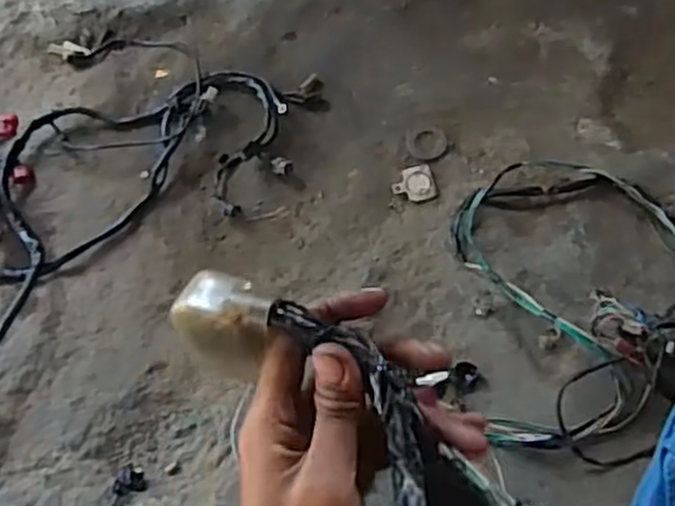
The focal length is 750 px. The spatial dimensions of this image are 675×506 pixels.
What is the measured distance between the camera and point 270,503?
346 mm

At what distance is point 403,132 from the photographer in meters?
1.003

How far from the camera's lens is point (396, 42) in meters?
1.073

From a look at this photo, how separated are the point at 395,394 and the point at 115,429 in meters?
0.639

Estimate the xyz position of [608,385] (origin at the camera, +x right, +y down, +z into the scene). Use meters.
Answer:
(0.294, 0.141, 0.791)

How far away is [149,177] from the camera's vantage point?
1034 mm

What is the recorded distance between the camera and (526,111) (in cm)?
98.7

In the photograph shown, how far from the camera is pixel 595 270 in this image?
876 mm

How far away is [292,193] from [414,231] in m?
0.176

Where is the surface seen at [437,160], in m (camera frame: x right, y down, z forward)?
(0.136, -0.125, 0.976)

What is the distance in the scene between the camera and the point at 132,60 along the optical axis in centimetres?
114.5

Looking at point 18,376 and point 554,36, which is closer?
point 18,376

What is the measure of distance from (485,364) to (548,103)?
1.247ft

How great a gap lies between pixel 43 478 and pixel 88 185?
1.239ft

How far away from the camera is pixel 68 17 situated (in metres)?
1.183

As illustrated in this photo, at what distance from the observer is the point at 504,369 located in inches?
33.11

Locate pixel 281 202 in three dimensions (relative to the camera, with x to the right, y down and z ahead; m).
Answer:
(-0.069, -0.070, 1.000)

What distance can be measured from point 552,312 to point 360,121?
14.79 inches

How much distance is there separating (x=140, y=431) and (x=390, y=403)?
2.061 feet
